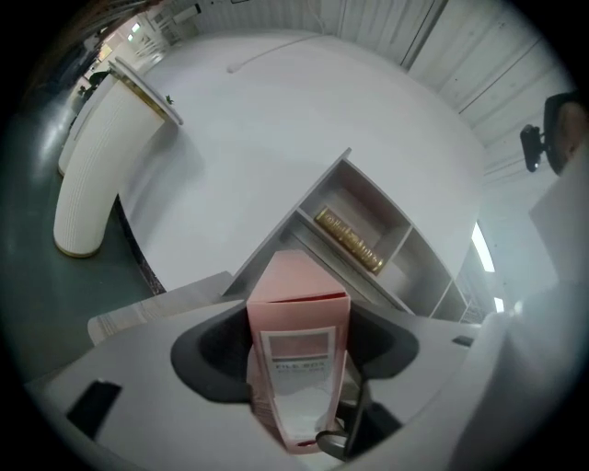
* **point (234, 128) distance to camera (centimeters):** 54.7
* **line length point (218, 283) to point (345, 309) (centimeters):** 43.8
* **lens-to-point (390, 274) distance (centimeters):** 48.2
